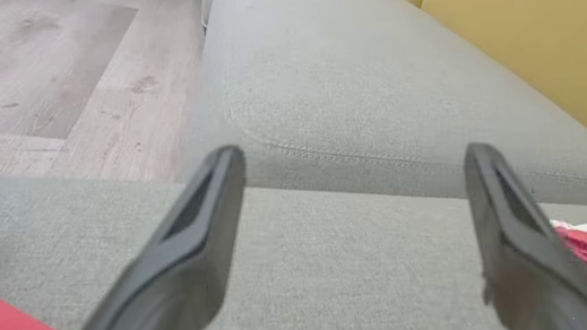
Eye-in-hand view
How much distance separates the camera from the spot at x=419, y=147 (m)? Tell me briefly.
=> The distance between the lens and the spot at x=419, y=147 is 0.614 m.
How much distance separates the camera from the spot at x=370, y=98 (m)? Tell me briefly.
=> The distance between the lens and the spot at x=370, y=98 is 0.666 m.
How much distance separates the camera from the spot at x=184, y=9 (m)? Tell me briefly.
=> The distance between the lens and the spot at x=184, y=9 is 2.323 m.
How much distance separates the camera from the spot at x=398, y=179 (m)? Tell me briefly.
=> The distance between the lens and the spot at x=398, y=179 is 0.608 m.
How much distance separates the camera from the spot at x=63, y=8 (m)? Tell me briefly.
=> The distance between the lens and the spot at x=63, y=8 is 2.031 m.
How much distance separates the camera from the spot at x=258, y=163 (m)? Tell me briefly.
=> The distance between the lens and the spot at x=258, y=163 is 0.584 m.
